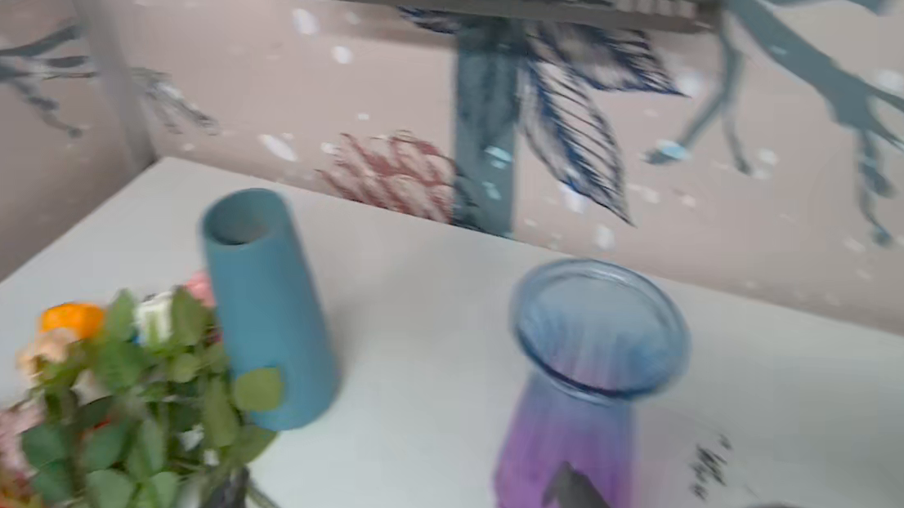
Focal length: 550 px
(1) Where would you grab the teal vase, its right or left side, to pull it out toward the nearest side edge of the image?
Solution: Left.
(2) If every pixel's x were replaced by width minus x, which side would the teal vase land on, left or right?
Solution: Right.
